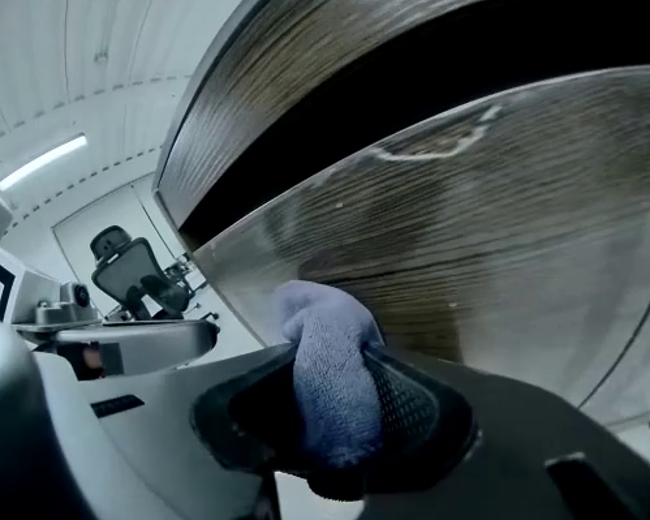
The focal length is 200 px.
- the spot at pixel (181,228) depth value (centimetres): 18.9
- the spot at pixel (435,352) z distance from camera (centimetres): 12.3
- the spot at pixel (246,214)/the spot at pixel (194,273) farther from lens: spot at pixel (194,273)
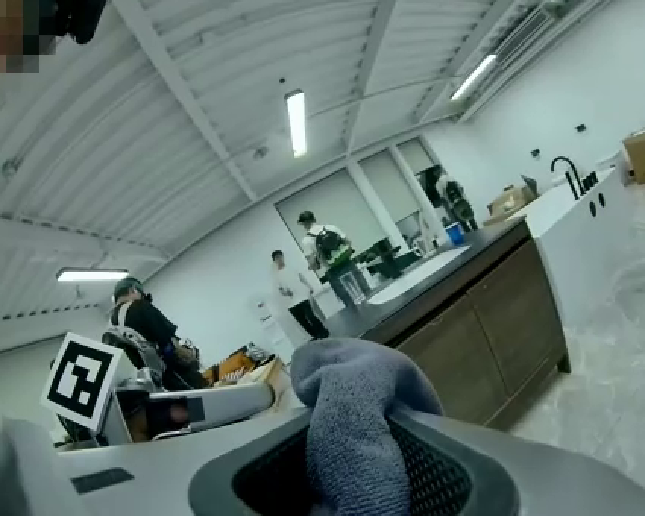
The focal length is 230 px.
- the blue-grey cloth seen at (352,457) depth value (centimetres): 6.0
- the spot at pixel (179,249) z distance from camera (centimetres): 392.8
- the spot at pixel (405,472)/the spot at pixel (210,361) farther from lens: spot at pixel (210,361)
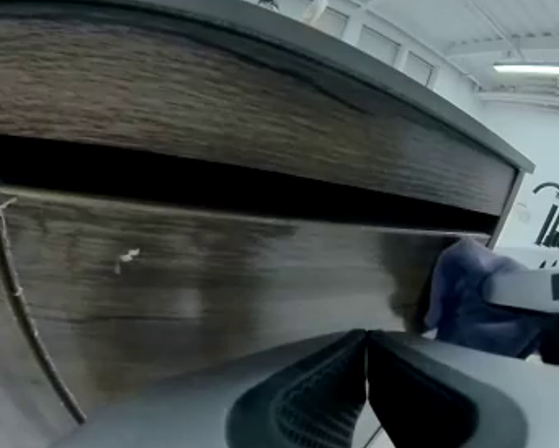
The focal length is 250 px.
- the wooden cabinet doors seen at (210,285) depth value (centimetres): 13.7
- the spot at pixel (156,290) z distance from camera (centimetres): 13.0
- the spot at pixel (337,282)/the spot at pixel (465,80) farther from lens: spot at pixel (465,80)
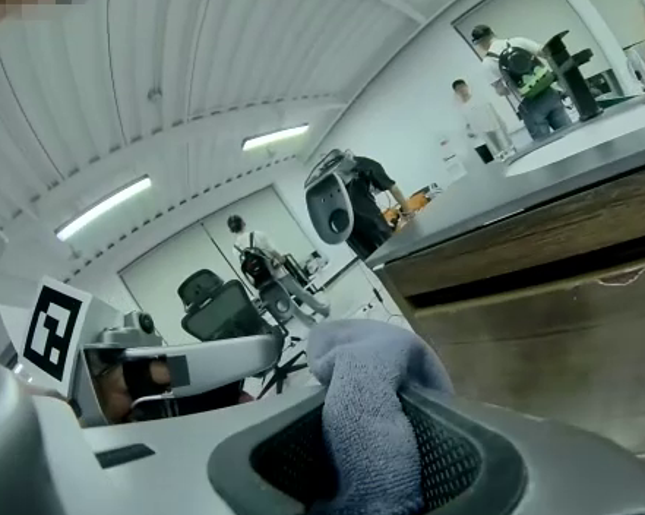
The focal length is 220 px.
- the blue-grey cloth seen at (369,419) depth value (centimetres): 6.7
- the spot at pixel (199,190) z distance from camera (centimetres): 389.9
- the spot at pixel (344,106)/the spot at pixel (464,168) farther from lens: spot at pixel (344,106)
